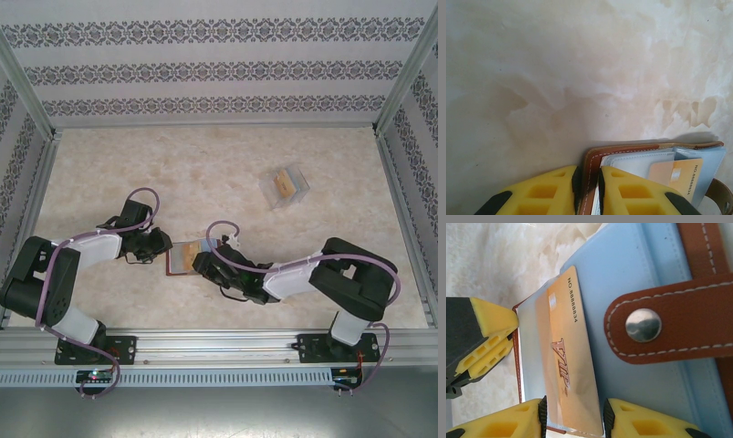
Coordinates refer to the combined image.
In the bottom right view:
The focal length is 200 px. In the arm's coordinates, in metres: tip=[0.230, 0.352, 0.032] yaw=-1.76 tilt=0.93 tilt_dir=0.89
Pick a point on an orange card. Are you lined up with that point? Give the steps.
Orange card: at (566, 363)
Going straight down, the gripper lands at: (586, 404)
Offset right in the image ≈ -0.017 m
Offset up in the image ≈ 0.019 m
Image right, in the arm's axes = (cos(yaw), sin(yaw)) = (cos(-1.76), sin(-1.76)) = (-0.188, -0.982)
Image up, in the arm's axes = (-sin(yaw), cos(yaw)) = (0.982, -0.188)
Move = offset right × image right + offset up × image up = -0.017 × (-0.188, -0.982) + 0.019 × (0.982, -0.188) = (0.022, 0.013) m
Goal = tip + move = (0.230, 0.352) + (0.022, 0.013) = (0.252, 0.365) m
Length of the move = √(0.022² + 0.013²) = 0.026 m
Lined up (within 0.02 m)? 0.026 ≥ 0.02, so no
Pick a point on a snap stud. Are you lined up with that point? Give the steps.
Snap stud: at (643, 325)
Going straight down, the gripper lands at: (586, 404)
Offset right in the image ≈ 0.037 m
Offset up in the image ≈ 0.041 m
Image right, in the arm's axes = (cos(yaw), sin(yaw)) = (cos(-1.76), sin(-1.76)) = (-0.188, -0.982)
Image up, in the arm's axes = (-sin(yaw), cos(yaw)) = (0.982, -0.188)
Move = offset right × image right + offset up × image up = 0.037 × (-0.188, -0.982) + 0.041 × (0.982, -0.188) = (0.033, -0.044) m
Goal = tip + move = (0.230, 0.352) + (0.033, -0.044) = (0.263, 0.308) m
Length of the move = √(0.033² + (-0.044)²) = 0.055 m
Lined up (within 0.02 m)? 0.055 ≥ 0.02, so no
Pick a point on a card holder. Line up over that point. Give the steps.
Card holder: at (673, 319)
Going straight down, the gripper lands at: (586, 404)
Offset right in the image ≈ 0.045 m
Offset up in the image ≈ 0.042 m
Image right, in the arm's axes = (cos(yaw), sin(yaw)) = (cos(-1.76), sin(-1.76)) = (-0.188, -0.982)
Image up, in the arm's axes = (-sin(yaw), cos(yaw)) = (0.982, -0.188)
Move = offset right × image right + offset up × image up = 0.045 × (-0.188, -0.982) + 0.042 × (0.982, -0.188) = (0.033, -0.052) m
Goal = tip + move = (0.230, 0.352) + (0.033, -0.052) = (0.263, 0.300) m
Length of the move = √(0.033² + (-0.052)²) = 0.062 m
Already lined up (within 0.02 m)? 0.062 ≥ 0.02, so no
